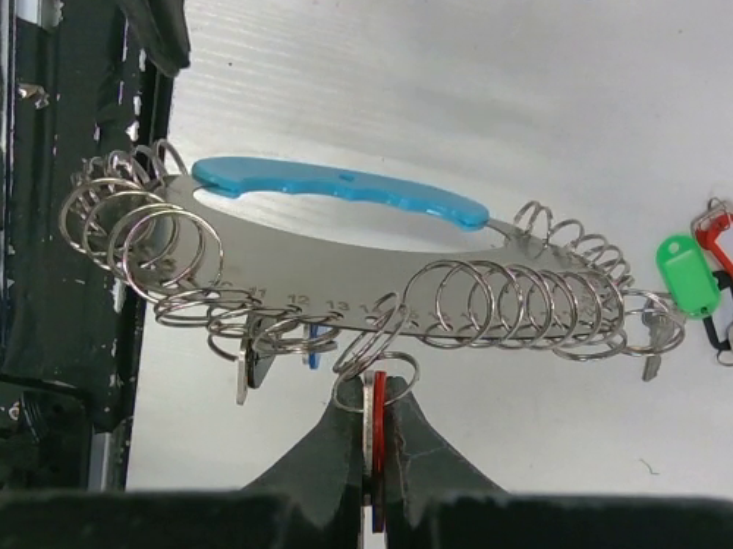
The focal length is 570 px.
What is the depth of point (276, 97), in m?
0.273
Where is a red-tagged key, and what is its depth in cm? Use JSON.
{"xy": [724, 236], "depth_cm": 29.2}
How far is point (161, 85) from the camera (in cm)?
27.1
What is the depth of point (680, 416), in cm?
33.4
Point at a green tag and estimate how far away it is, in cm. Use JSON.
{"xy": [682, 262], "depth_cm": 29.9}
